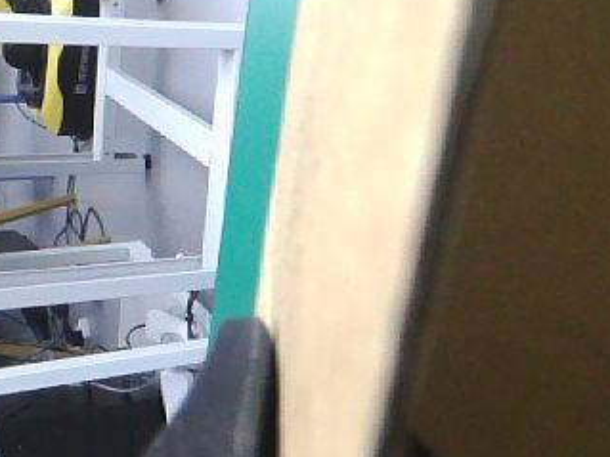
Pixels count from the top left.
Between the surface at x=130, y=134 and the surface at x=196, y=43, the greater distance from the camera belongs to the surface at x=130, y=134.
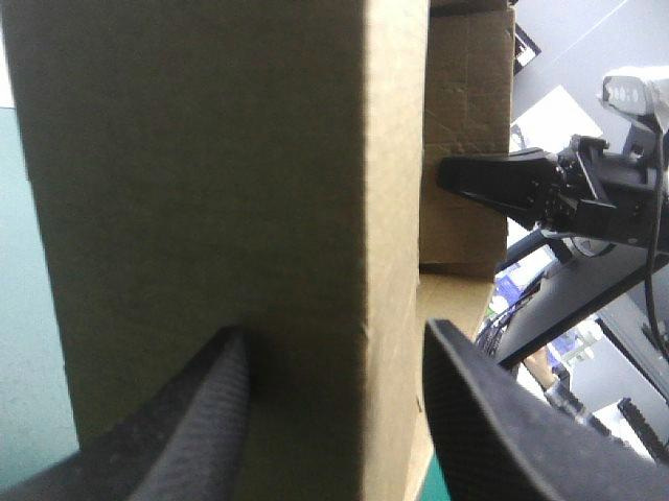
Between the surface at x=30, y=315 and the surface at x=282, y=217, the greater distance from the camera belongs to the surface at x=30, y=315.
